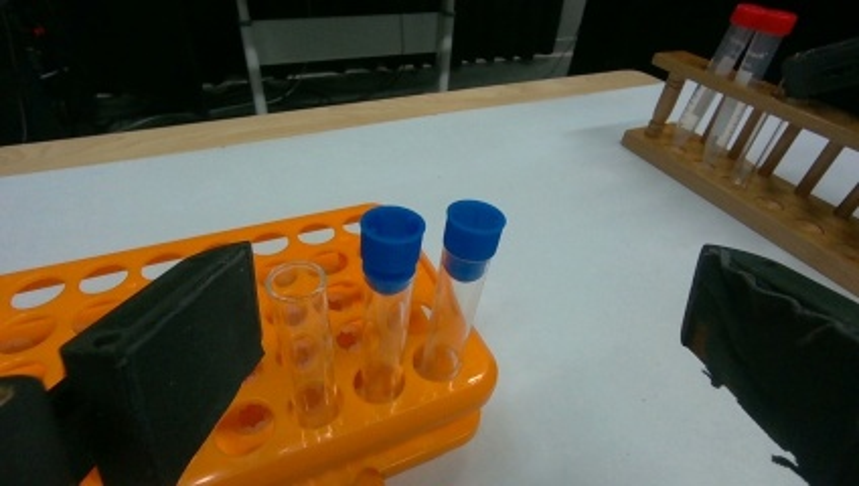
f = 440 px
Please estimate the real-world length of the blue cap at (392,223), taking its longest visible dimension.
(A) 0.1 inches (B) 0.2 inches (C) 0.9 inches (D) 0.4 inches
(C) 0.9 inches
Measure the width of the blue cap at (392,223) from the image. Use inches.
0.6 inches
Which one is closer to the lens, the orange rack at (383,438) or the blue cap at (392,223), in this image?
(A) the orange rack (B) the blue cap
(B) the blue cap
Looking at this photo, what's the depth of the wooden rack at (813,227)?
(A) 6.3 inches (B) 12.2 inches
(B) 12.2 inches
